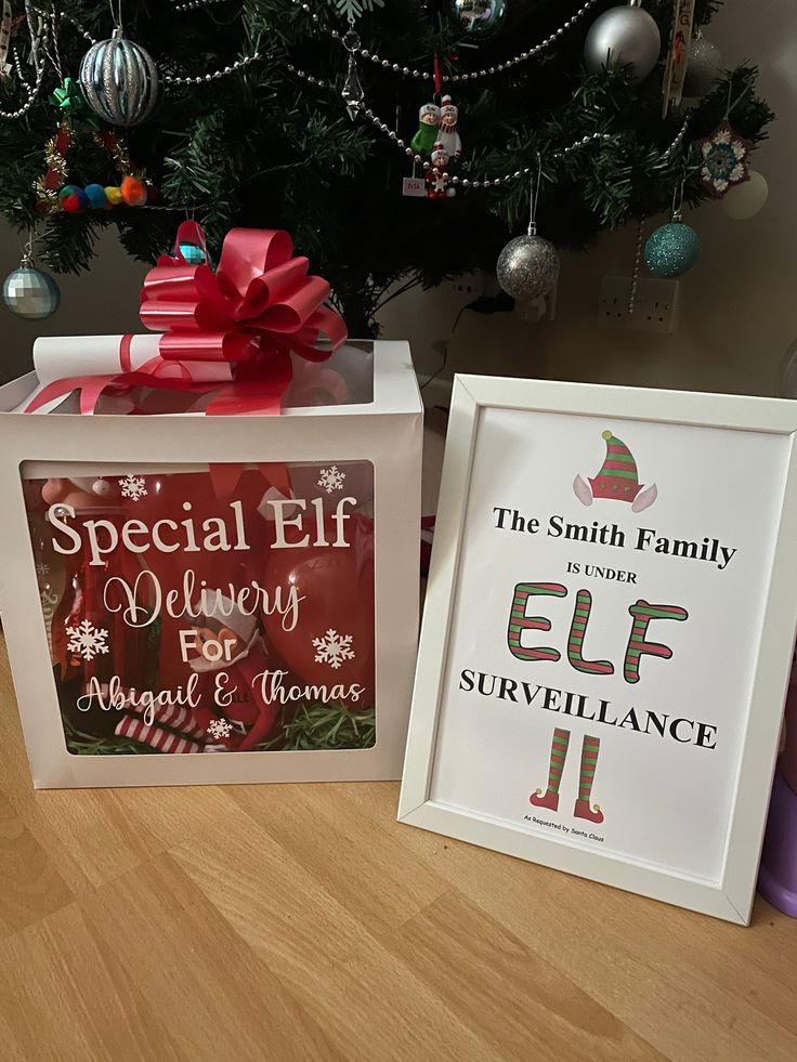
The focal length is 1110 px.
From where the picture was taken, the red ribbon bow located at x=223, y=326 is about 89.2 cm away.
